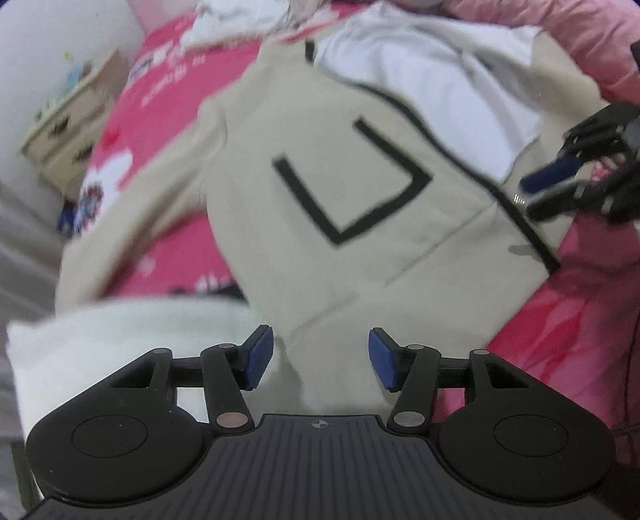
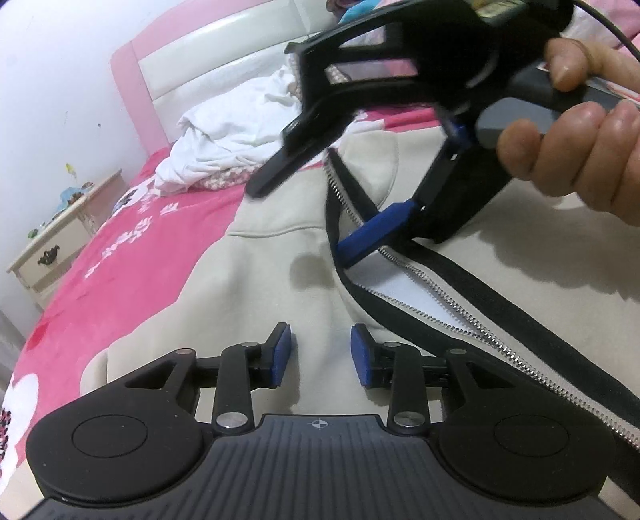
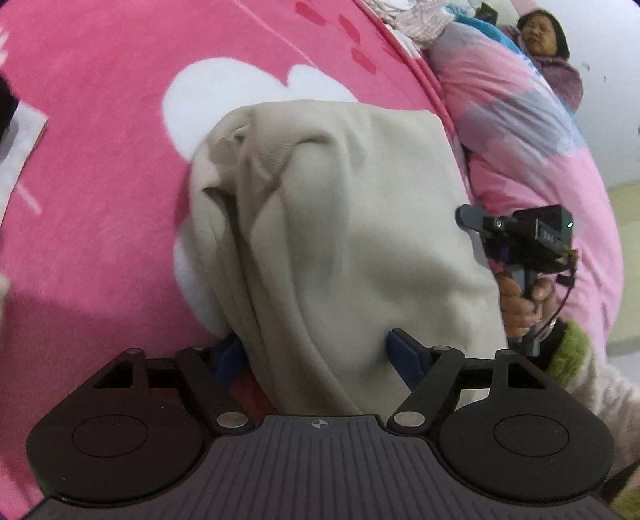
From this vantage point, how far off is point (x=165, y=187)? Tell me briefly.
Point (x=165, y=187) is at a depth of 0.116m.
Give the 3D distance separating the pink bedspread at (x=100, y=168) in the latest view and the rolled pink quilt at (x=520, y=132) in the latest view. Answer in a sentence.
The vector from the pink bedspread at (x=100, y=168) in the latest view to the rolled pink quilt at (x=520, y=132) in the latest view has a length of 0.559m.
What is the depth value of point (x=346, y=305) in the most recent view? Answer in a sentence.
From where the picture was taken, point (x=346, y=305) in the most recent view is about 0.130m away.
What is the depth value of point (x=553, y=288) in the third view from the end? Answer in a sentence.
In camera coordinates, point (x=553, y=288) in the third view from the end has a depth of 0.209m.
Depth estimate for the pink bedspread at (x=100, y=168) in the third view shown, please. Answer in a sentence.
Measured from the camera, the pink bedspread at (x=100, y=168) in the third view shown is 0.093m away.
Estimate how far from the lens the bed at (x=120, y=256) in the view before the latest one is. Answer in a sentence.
In camera coordinates, the bed at (x=120, y=256) in the view before the latest one has a depth of 0.347m.
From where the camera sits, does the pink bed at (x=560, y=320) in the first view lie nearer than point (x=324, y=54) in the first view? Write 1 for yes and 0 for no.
1
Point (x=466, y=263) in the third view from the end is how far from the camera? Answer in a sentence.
Point (x=466, y=263) in the third view from the end has a depth from the camera of 0.229m.
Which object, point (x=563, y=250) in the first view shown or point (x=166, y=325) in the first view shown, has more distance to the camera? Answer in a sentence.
From the camera's viewpoint, the farther of point (x=563, y=250) in the first view shown and point (x=166, y=325) in the first view shown is point (x=563, y=250) in the first view shown.
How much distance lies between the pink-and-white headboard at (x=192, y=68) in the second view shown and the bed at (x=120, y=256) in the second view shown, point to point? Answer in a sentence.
Going straight from the pink-and-white headboard at (x=192, y=68) in the second view shown to the bed at (x=120, y=256) in the second view shown covers 0.928m.
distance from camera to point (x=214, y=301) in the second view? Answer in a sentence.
Point (x=214, y=301) in the second view has a depth from the camera of 0.171m.
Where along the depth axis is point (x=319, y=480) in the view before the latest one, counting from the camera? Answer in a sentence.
The photo places point (x=319, y=480) in the view before the latest one at a depth of 0.045m.
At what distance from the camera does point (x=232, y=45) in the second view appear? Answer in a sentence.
The range from the camera to point (x=232, y=45) in the second view is 0.874m.
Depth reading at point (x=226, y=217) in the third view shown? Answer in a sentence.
The camera sees point (x=226, y=217) in the third view shown at a depth of 0.120m.
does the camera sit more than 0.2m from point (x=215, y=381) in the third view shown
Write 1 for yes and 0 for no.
0
